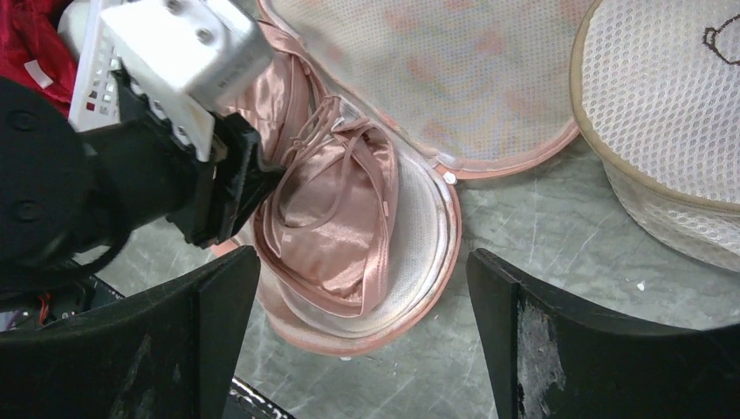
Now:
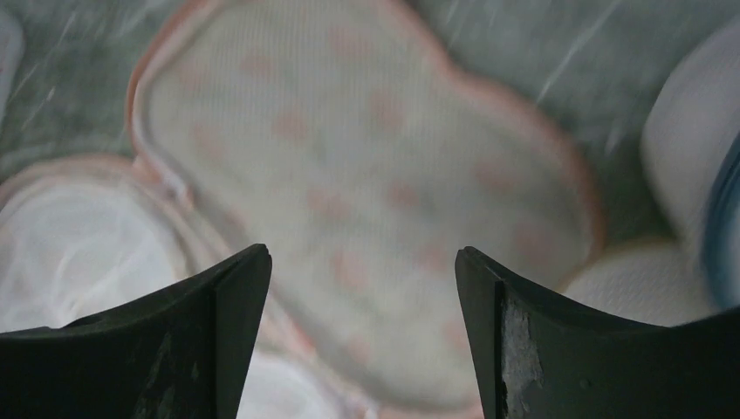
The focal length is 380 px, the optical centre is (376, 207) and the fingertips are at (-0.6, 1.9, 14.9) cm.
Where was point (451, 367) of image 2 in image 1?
[516, 127]
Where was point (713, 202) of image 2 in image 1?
out of view
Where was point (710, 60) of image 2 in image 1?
out of view
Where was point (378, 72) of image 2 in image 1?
out of view
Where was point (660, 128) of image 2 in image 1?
out of view
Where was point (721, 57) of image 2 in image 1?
out of view
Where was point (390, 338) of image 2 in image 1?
[461, 112]
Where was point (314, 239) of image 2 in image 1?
[394, 48]
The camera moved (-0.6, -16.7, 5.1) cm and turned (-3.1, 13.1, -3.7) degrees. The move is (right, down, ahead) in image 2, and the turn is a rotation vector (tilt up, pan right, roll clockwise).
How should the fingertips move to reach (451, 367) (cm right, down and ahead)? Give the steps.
Match in image 1: (516, 127)
Lens distortion: small
Corrected for the turn = (516, 127) rotated by (3.1, -13.1, 3.7) degrees = (430, 116)
Disparity in y = 116 - 367 = -251 px
Pixels from centre = 116 - 207 = -91 px
Depth = (focal length * move down - pixels from centre * move ahead) / disparity = (380 * (-16.7) - (-91) * 5.1) / (-251) = (-6346 - (-464.1)) / (-251) = -5881.9 / (-251) = 23.4 cm
Right of the camera = (x - centre x) * depth / focal length = (451 - 376) * 23.4 / 380 = 4.6 cm
Down from the camera = (y - centre y) * depth / focal length = (367 - 207) * 23.4 / 380 = 9.9 cm
Offset = (right, down, depth) - fingertips = (4.6, 9.9, 23.4) - (-0.6, 1.9, 14.9) = (5.2, 8.0, 8.5) cm
Between the fingers? no
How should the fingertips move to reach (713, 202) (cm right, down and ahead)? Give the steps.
Match in image 1: out of view, so can't triangulate
Depth ≈ 14.0 cm
Right of the camera ≈ 12.6 cm
Down from the camera ≈ -0.2 cm
Offset = (right, down, depth) - fingertips = (12.6, -0.2, 14.0) - (-0.6, 1.9, 14.9) = (13.2, -2.1, -0.9) cm
Between the fingers? no
